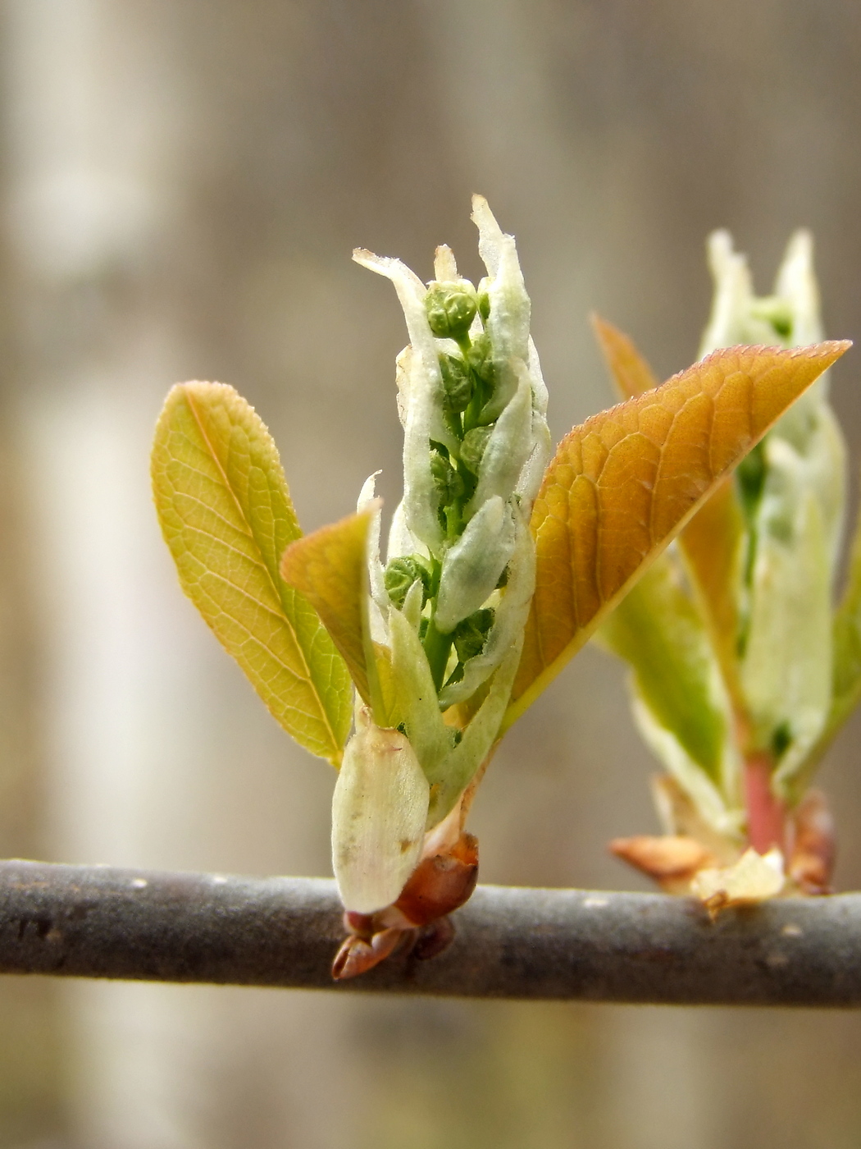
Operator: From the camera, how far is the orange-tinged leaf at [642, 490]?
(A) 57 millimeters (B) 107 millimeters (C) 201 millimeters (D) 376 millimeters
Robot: A
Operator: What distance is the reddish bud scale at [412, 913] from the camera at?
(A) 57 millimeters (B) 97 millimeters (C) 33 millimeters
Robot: A
